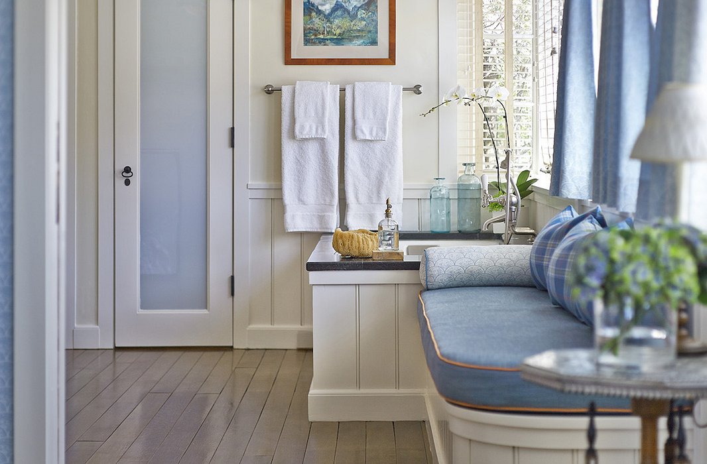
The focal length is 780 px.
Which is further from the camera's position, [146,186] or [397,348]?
[146,186]

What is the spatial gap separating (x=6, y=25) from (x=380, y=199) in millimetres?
2257

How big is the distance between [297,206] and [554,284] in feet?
6.08

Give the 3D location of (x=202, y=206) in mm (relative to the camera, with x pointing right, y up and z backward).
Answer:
(-790, 134, -4105)

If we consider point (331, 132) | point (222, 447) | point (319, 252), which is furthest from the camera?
point (331, 132)

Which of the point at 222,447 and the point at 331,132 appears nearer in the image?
the point at 222,447

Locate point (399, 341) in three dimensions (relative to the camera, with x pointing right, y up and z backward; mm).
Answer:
(171, -408, -2914)

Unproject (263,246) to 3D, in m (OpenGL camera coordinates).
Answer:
(-0.47, -0.08, -4.10)

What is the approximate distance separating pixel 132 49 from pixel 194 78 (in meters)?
0.34

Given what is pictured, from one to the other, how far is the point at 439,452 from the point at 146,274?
7.58 ft

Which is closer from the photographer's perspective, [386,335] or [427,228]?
[386,335]

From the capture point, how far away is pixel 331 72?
4.04 metres

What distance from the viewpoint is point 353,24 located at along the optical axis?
4004 mm

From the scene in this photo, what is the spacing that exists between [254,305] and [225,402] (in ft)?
3.37

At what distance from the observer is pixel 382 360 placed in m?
2.92

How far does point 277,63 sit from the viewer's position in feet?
13.3

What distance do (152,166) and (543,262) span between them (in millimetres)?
2269

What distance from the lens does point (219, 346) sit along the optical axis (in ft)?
13.6

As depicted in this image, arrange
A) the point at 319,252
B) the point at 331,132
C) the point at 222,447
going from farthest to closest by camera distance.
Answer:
the point at 331,132
the point at 319,252
the point at 222,447

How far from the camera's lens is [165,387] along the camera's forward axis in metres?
3.37

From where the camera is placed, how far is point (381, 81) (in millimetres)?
4047

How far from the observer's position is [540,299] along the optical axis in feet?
8.40

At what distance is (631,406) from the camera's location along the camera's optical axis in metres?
1.36
